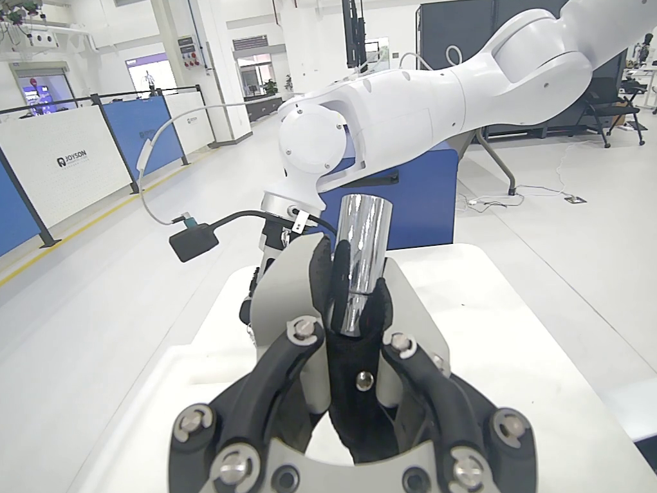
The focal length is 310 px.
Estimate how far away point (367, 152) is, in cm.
35.3
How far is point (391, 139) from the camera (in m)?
0.354
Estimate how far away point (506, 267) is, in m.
1.732
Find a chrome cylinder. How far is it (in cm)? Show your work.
Position in the image: (361, 254)
Endpoints: (348, 334), (368, 195)
Span in the image = √((368 − 348)² + (334 − 195)²) = 140 px
True span ≈ 5.6 cm
Depth = focal length × true span / span in the image = 310 × 5.6 / 140 = 12.4 cm
